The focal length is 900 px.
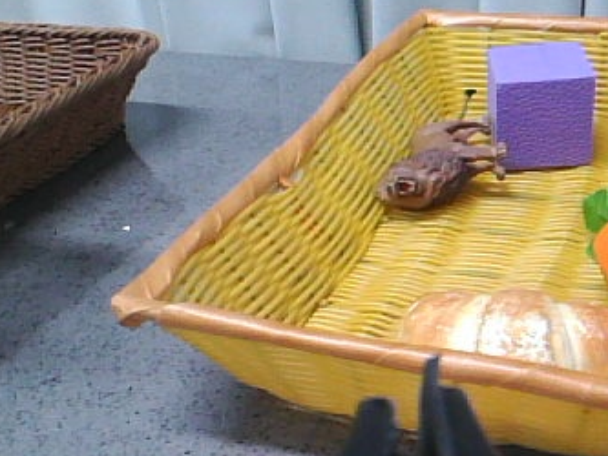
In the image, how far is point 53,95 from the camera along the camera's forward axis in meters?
0.576

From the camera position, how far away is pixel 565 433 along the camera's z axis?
31.8 cm

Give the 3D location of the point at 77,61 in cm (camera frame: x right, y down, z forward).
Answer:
(-17.0, -12.7, 70.5)

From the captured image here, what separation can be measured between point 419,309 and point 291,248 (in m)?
0.106

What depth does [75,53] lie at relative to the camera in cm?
70.4

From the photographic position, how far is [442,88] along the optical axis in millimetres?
623

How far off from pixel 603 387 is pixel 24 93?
56.3 cm

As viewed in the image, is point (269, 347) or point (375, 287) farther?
point (375, 287)

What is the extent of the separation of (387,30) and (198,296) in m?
0.469

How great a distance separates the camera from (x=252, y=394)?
0.404 metres

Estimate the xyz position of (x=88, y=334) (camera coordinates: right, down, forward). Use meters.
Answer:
(-0.105, 0.053, 0.459)

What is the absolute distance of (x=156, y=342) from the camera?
44.7 cm

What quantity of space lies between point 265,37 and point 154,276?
0.514 metres

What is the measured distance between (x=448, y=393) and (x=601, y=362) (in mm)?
228

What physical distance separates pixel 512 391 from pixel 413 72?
0.344m

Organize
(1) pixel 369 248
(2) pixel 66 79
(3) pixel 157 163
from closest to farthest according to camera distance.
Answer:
(1) pixel 369 248 → (3) pixel 157 163 → (2) pixel 66 79

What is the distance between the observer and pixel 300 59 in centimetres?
83.3

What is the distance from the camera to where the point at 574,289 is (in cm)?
44.4

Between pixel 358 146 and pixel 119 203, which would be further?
pixel 119 203

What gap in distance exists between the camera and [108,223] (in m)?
0.567

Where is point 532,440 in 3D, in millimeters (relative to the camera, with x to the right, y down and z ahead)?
(85, 80, 331)

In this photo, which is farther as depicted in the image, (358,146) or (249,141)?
(249,141)

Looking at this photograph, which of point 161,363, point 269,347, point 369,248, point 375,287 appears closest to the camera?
point 269,347
